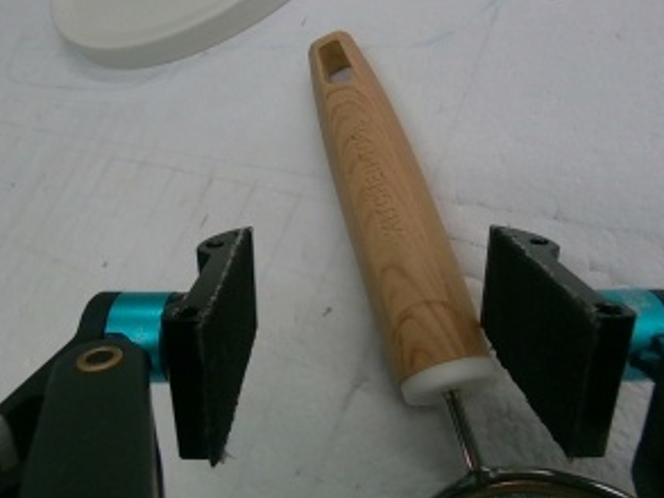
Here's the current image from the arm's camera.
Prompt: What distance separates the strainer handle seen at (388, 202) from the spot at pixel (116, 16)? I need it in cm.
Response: 18.2cm

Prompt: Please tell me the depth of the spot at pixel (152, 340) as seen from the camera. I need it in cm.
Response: Maybe 7.2cm.

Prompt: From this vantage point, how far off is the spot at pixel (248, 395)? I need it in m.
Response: 0.136m from the camera.

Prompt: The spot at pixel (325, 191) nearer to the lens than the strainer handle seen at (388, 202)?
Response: No.

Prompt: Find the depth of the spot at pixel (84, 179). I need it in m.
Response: That's 0.206m.

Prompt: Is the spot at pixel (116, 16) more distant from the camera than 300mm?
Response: No.

